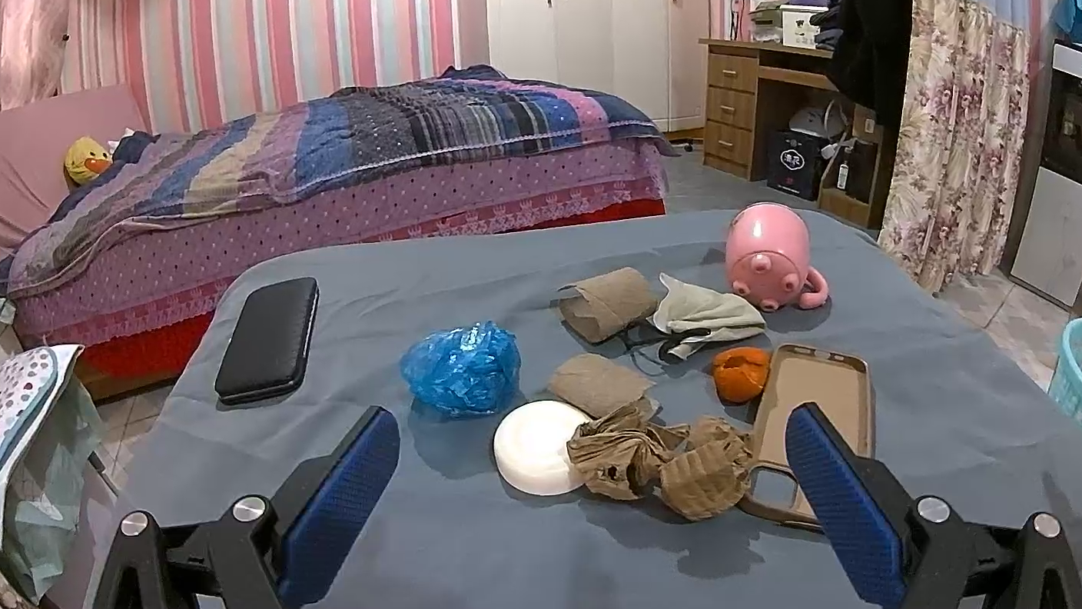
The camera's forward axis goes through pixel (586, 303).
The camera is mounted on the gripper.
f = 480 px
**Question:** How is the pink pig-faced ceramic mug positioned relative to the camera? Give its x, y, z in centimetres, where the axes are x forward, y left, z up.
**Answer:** (36.1, -14.6, 0.7)

